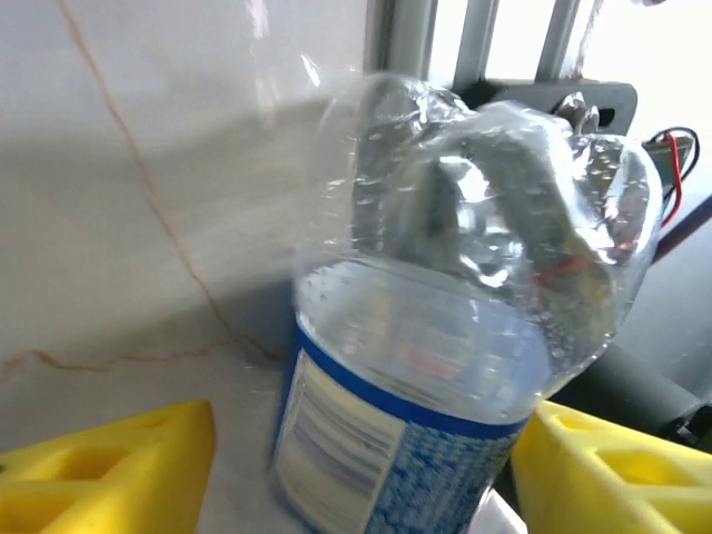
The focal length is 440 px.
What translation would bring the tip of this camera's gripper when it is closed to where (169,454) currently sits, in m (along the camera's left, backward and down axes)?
(0.034, 0.018, -0.001)

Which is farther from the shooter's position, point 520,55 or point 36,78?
point 520,55

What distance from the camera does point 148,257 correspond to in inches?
3.46

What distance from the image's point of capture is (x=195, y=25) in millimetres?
73

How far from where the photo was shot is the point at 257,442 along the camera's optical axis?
133mm

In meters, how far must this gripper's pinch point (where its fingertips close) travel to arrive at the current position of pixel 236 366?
0.039

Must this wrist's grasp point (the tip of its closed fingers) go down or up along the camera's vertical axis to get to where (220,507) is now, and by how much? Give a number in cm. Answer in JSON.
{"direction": "down", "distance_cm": 4.4}

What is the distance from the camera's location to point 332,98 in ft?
0.305

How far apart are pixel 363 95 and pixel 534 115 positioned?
0.167 ft

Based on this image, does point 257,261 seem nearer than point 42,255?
No

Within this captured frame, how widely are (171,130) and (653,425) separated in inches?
5.20

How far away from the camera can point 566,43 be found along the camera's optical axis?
4.70 inches

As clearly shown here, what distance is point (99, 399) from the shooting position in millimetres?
97

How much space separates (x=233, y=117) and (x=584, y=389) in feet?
0.378

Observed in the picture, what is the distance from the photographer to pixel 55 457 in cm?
6.9

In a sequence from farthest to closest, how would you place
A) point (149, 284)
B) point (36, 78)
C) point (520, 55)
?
point (520, 55)
point (149, 284)
point (36, 78)

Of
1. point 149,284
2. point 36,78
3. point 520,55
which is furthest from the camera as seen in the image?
point 520,55

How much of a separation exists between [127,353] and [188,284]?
2.0cm

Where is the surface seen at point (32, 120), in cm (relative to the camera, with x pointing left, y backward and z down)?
(5.0, -6.8, -2.3)

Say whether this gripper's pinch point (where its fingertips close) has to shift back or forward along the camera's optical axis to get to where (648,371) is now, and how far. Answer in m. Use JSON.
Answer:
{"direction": "forward", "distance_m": 0.033}

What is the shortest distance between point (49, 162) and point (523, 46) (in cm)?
11.0

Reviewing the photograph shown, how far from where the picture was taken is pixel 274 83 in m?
0.085

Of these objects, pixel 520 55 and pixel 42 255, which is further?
pixel 520 55

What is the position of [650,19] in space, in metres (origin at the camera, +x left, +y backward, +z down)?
(-0.091, -0.133, -0.076)

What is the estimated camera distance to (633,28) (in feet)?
0.432

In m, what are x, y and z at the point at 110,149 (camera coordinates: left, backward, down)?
(0.042, -0.075, -0.020)

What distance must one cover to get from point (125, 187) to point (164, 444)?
0.151ft
